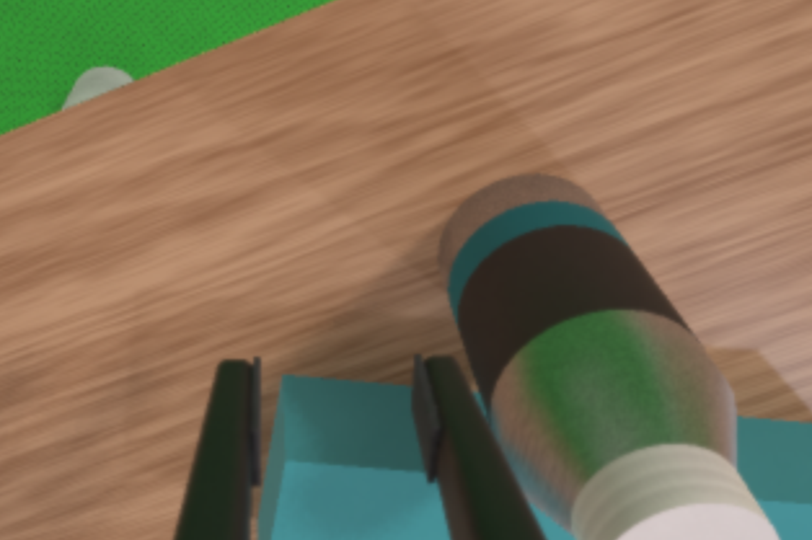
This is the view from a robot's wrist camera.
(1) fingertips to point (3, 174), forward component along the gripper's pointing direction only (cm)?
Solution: 8.4 cm
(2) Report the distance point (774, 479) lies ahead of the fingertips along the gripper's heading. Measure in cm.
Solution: 6.2 cm
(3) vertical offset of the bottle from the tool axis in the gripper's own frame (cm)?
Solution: 1.0 cm down
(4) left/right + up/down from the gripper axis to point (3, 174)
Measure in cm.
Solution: 7.7 cm left, 0.1 cm up
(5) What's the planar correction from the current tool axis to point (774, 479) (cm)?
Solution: 12.4 cm right, 8.2 cm down
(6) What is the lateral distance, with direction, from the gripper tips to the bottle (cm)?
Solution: 4.8 cm right
